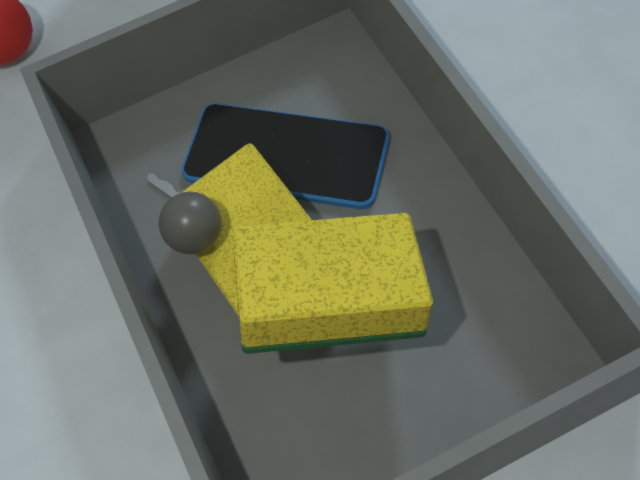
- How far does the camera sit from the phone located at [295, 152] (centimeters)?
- 62.4 centimeters
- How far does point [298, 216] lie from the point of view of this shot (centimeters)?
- 55.1 centimeters
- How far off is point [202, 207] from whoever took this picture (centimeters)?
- 52.9 centimeters
